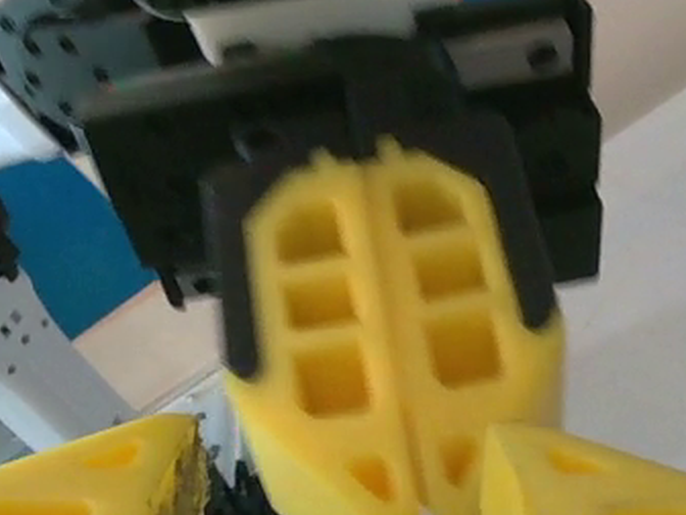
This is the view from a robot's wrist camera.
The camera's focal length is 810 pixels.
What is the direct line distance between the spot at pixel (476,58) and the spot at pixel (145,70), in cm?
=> 11.1 cm
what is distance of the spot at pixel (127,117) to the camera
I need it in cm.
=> 14.4 cm
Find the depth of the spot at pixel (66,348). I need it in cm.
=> 51.5 cm
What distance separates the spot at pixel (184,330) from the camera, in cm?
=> 90.8 cm
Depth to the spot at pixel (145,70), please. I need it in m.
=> 0.227 m
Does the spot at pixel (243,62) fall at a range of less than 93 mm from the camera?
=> No
